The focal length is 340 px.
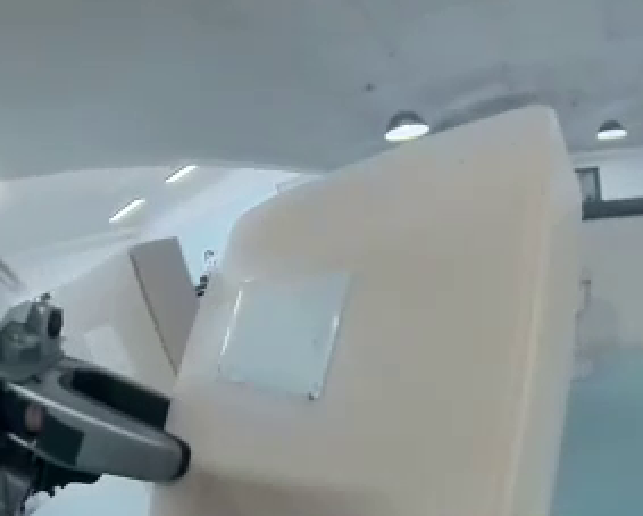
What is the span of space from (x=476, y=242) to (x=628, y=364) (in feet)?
1.849

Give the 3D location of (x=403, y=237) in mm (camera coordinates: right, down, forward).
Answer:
(28, -8, 119)

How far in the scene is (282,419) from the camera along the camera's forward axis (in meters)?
0.114

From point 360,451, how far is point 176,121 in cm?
379.8

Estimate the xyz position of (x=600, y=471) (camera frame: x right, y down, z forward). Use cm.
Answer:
(29.4, 21.8, 23.4)

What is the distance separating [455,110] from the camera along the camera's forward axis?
18.571 ft

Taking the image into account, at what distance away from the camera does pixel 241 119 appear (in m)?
3.950

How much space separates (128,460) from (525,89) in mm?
6715

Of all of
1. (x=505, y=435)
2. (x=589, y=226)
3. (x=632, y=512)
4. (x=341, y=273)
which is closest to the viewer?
(x=505, y=435)

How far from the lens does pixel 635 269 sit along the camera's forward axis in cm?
44.1

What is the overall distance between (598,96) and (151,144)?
261.12 inches

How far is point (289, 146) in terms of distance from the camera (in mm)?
4629

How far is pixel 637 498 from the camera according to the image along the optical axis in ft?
0.590

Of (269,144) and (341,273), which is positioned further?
(269,144)

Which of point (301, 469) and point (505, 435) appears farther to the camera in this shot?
point (301, 469)

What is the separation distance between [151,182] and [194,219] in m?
1.230

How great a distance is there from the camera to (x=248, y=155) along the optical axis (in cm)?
419.2

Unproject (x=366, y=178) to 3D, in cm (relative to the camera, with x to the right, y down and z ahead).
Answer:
(1.8, -3.4, 14.8)

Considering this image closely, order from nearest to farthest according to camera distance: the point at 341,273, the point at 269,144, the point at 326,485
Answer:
the point at 326,485 < the point at 341,273 < the point at 269,144

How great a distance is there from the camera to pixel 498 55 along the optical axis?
4.339 meters

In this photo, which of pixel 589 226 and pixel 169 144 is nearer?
pixel 589 226

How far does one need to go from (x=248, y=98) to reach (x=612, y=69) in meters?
5.245

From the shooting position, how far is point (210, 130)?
3684 mm
